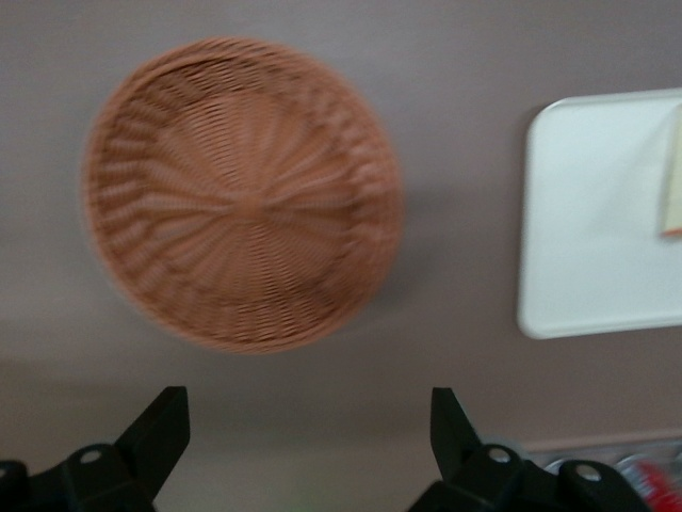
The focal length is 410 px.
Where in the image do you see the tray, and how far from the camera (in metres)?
[596, 213], 0.455 metres

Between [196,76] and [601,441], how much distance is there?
2.145 feet

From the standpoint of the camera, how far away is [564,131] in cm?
42.7

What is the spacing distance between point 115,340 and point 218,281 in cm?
15.0

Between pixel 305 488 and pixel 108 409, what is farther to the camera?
pixel 305 488

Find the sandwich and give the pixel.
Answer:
[674, 186]

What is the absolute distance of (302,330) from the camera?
43.0 cm

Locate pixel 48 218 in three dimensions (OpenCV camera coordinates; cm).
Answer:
(-30.8, -4.5, 42.8)

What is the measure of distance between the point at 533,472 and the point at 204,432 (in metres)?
0.50

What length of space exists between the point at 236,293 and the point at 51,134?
238 millimetres

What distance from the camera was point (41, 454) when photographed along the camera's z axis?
0.52 m

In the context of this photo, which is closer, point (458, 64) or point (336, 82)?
point (336, 82)

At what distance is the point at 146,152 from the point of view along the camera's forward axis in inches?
15.58

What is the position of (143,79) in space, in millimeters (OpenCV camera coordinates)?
(-169, -153, 345)

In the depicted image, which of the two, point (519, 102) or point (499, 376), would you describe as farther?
point (499, 376)

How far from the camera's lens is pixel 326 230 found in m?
0.43

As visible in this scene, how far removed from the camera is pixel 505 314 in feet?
1.60

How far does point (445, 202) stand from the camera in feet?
1.46

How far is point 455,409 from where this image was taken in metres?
0.13
